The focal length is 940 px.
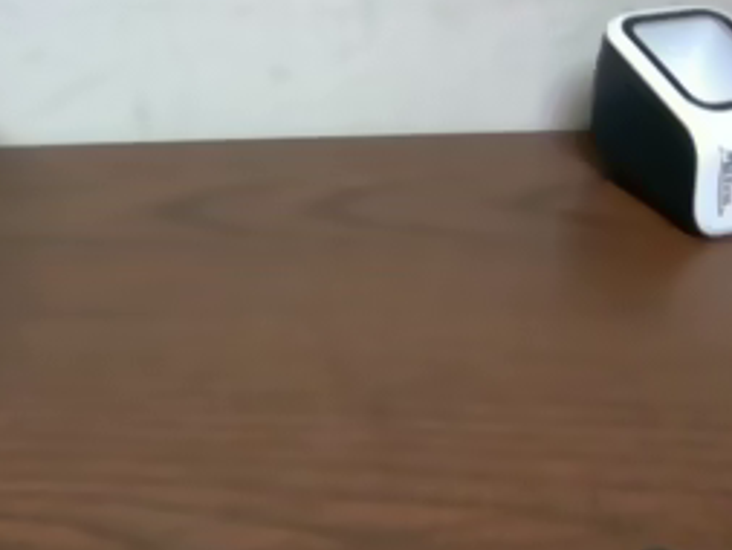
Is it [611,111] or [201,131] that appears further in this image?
[201,131]

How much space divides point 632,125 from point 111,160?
0.310 meters

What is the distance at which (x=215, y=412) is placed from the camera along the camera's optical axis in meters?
0.381

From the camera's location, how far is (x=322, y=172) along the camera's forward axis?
22.84 inches

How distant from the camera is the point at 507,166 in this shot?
596mm

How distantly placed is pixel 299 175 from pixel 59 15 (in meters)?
0.177

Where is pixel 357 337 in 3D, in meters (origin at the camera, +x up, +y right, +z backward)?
(-0.028, -0.006, -0.432)

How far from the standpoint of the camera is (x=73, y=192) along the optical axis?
1.791ft

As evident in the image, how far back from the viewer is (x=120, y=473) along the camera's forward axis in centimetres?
34.6

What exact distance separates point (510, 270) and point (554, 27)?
195 mm

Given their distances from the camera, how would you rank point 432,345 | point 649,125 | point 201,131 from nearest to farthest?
1. point 432,345
2. point 649,125
3. point 201,131

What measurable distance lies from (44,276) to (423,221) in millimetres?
207

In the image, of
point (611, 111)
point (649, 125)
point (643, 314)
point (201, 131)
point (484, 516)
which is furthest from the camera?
point (201, 131)

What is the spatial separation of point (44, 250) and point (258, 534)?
0.767 feet

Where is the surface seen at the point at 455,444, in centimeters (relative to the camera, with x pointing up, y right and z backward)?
(-6.5, 3.3, -37.3)

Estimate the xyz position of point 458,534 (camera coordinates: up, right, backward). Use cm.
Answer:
(-8.9, 3.0, -33.3)

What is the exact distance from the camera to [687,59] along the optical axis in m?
0.531

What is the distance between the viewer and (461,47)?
603 millimetres

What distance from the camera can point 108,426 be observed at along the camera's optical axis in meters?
0.368

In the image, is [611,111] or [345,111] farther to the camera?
[345,111]

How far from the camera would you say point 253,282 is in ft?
1.533

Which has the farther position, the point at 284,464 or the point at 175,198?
the point at 175,198

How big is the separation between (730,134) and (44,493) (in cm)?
36.9
